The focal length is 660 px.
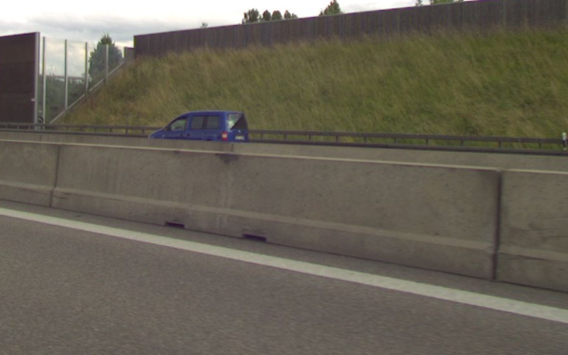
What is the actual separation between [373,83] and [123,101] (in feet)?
62.5

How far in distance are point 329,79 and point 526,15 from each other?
10779 millimetres

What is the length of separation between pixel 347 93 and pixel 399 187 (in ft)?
102

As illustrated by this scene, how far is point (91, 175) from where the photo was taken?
875 cm

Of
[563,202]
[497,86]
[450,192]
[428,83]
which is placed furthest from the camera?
[428,83]

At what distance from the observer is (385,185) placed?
6.42 metres

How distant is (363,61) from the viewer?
39331 mm

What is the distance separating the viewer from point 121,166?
27.4 feet

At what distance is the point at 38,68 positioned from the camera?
4254cm

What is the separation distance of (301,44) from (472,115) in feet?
51.1

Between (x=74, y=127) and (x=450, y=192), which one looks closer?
(x=450, y=192)

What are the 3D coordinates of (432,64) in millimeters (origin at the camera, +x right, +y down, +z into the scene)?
(7881, -6012, 36800)

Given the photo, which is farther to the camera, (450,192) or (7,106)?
(7,106)

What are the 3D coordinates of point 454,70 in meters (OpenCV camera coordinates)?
(8.71, -5.51, 35.73)

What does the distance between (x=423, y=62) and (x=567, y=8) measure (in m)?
7.35

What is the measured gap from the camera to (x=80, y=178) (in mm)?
8803

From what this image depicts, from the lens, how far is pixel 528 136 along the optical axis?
29.4 meters

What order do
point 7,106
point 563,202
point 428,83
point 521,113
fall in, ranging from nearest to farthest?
point 563,202 → point 521,113 → point 428,83 → point 7,106

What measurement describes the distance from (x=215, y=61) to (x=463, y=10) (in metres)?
16.3

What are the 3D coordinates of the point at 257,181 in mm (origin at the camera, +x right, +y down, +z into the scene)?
(-298, 41, 7238)

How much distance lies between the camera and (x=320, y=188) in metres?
6.80

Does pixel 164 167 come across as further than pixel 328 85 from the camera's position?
No

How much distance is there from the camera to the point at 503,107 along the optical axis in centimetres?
3143
